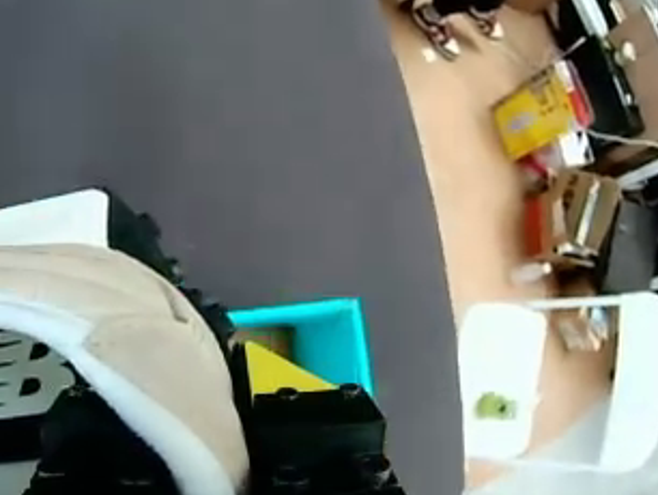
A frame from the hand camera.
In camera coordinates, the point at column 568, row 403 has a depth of 74.5 inches.
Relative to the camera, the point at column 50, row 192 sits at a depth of 15.4 inches.
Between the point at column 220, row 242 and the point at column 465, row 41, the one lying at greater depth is the point at column 465, row 41.
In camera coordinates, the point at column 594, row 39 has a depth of 70.2 inches.
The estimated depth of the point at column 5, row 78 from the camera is 14.9 inches.
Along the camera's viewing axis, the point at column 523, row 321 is 45.2 inches out.
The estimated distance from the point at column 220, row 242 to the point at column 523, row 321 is 37.9 inches.
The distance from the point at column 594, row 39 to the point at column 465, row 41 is 27.2 inches.
